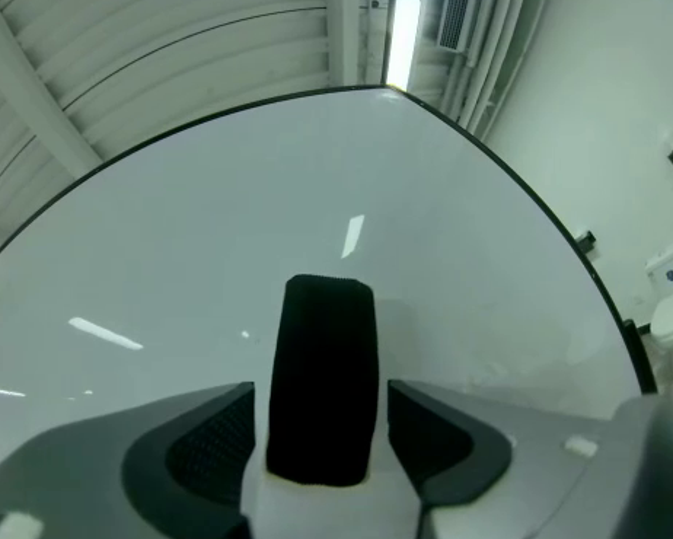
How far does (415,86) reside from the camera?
1420mm

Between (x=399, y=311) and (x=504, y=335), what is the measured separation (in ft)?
0.280

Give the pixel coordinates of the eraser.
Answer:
(324, 382)

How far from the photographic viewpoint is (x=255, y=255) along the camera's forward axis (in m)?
0.144

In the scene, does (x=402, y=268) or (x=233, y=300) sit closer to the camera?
(x=233, y=300)

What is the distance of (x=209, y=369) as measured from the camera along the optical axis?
10.7 centimetres

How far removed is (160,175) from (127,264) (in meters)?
0.109

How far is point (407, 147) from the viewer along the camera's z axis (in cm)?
22.5

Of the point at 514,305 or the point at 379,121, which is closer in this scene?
the point at 514,305

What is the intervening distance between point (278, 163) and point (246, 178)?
0.111 ft

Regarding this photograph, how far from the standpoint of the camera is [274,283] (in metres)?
0.136

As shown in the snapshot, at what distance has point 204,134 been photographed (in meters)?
0.220

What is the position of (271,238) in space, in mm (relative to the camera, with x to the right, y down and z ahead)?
(-46, -23, 152)

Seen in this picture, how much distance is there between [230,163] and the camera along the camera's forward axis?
191 mm

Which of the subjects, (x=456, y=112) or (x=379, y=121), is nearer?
(x=379, y=121)

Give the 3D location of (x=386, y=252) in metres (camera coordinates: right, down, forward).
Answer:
(0.036, -0.012, 0.154)

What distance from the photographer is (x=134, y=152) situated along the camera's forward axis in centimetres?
20.6

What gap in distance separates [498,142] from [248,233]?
2636 mm
